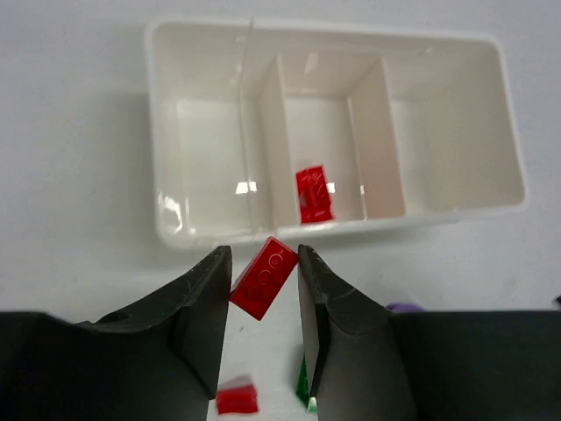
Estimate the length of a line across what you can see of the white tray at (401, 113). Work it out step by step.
Real size ≈ 14.1 cm
Opposite edges: (330, 23), (343, 232)
Size in the image = √((343 - 330)² + (232 - 23)²) = 209 px
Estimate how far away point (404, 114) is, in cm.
34.2
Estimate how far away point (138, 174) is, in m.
0.276
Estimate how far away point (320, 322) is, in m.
0.078
